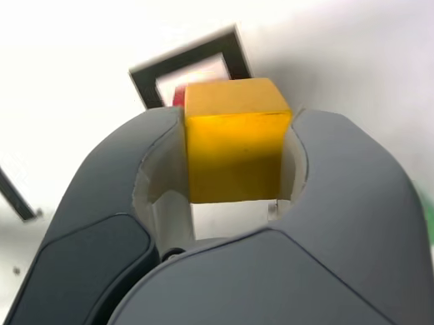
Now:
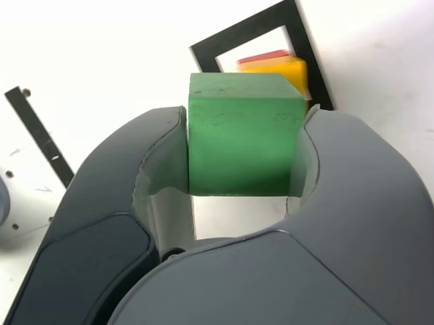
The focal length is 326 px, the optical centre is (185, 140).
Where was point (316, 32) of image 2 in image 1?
[254, 62]
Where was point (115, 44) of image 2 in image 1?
[49, 62]
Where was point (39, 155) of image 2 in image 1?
out of view
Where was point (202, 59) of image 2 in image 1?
[140, 84]
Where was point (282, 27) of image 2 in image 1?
[219, 54]
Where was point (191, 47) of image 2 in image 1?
[130, 73]
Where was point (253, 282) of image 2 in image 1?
on the gripper
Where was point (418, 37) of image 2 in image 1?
[350, 73]
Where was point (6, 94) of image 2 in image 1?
out of view
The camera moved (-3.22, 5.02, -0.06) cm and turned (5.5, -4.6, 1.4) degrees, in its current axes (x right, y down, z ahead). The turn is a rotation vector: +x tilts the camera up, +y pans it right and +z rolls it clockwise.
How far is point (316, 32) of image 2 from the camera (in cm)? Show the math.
In image 1: (254, 62)
Lens distortion: small
With the camera's turn undone = (254, 62) rotated by (-5.5, 4.6, -1.4) degrees = (279, 91)
Parallax in y = 91 - 32 = 59 px
Pixels from centre = 91 - 140 = -49 px
Depth = (focal length * move down - pixels from centre * move ahead) / parallax = (326 * 5.02 - (-49) * (-0.06)) / 59 = (1636.52 - 2.94) / 59 = 1633.58 / 59 = 27.7 cm
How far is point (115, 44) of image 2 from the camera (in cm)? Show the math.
In image 1: (49, 62)
Lens distortion: small
With the camera's turn undone = (49, 62) rotated by (-5.5, 4.6, -1.4) degrees = (79, 99)
Parallax in y = 99 - 44 = 55 px
Pixels from centre = 99 - 140 = -41 px
Depth = (focal length * move down - pixels from centre * move ahead) / parallax = (326 * 5.02 - (-41) * (-0.06)) / 55 = (1636.52 - 2.46) / 55 = 1634.06 / 55 = 29.7 cm
